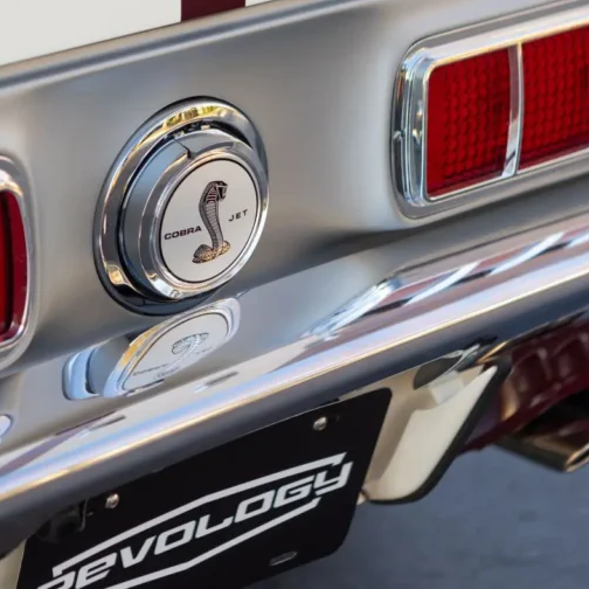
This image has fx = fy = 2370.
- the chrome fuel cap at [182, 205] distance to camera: 1.49 m
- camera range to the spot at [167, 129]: 1.48 m
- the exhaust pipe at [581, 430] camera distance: 1.93 m
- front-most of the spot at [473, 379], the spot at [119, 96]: the spot at [119, 96]
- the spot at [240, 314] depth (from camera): 1.55 m
